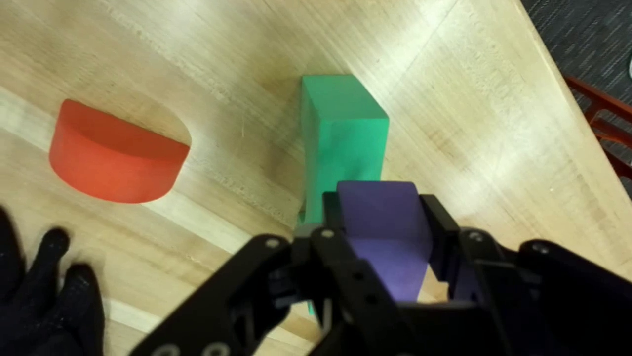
Relative to the camera, the spot at pixel (518, 215) sits at a depth of 35 centimetres.
Relative to the camera, the spot at pixel (279, 244) sits at a depth of 12 centimetres.
A string stretched from the spot at pixel (279, 244) to the spot at pixel (273, 43) would measure 16 centimetres.
The estimated depth of the spot at pixel (598, 110) from the camera is 132 centimetres.
